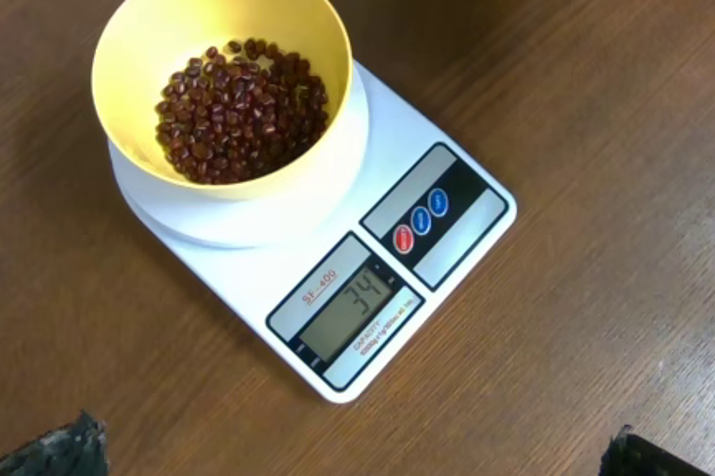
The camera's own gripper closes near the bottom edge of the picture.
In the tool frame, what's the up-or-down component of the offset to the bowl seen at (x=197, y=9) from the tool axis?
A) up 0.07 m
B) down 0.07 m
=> A)
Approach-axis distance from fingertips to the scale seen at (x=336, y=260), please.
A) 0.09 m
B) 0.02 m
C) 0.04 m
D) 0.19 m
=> D)
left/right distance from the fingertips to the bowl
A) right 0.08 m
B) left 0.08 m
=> B)
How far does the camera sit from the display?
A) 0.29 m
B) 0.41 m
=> A)
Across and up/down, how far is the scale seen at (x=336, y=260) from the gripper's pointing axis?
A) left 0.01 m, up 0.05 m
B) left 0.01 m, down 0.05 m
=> B)
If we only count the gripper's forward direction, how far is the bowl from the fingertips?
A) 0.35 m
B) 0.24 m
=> B)
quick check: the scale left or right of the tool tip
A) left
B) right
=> A)
